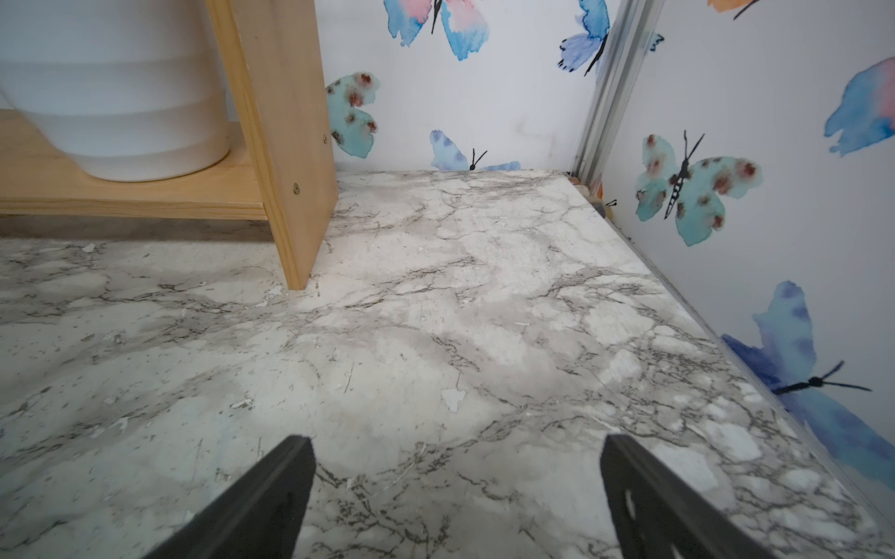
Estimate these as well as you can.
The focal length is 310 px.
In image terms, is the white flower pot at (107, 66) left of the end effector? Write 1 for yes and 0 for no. 1
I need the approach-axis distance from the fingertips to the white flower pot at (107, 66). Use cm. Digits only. 12.8
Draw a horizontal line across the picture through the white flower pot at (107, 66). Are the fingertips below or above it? below
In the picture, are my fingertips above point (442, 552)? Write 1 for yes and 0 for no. 1
